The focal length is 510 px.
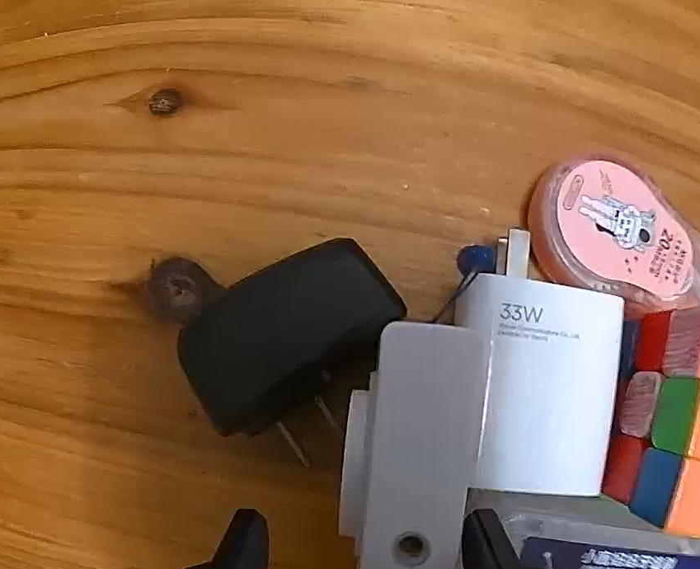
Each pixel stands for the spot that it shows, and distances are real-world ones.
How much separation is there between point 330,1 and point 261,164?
0.070 meters

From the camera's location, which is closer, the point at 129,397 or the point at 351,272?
the point at 351,272

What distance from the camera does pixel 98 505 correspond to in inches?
5.71

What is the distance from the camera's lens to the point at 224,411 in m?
0.124

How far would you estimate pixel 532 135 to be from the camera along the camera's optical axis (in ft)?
0.513

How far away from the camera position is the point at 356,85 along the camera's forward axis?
0.160 metres

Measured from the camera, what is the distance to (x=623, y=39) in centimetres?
16.1

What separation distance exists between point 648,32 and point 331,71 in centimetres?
12.8

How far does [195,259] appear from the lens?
0.507 ft

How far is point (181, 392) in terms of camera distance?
5.87 inches

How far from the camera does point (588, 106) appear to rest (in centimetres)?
15.8

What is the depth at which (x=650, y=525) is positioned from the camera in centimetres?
10.8

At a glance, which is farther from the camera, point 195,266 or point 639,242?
point 195,266

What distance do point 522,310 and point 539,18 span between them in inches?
4.70

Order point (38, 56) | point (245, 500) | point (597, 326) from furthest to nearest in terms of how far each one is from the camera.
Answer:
point (38, 56) > point (245, 500) > point (597, 326)

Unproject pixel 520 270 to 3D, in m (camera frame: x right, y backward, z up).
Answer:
(0.045, -0.131, 0.005)

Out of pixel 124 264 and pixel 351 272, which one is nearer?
pixel 351 272

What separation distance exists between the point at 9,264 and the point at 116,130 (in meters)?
0.062

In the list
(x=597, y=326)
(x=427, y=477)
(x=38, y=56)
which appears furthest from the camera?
(x=38, y=56)

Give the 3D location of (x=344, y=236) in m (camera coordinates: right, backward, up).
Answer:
(-0.002, -0.153, 0.015)

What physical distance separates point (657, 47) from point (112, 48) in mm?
209

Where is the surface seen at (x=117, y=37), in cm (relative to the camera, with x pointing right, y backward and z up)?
(-8.9, -16.8, 10.2)

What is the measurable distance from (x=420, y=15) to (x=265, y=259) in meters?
0.104
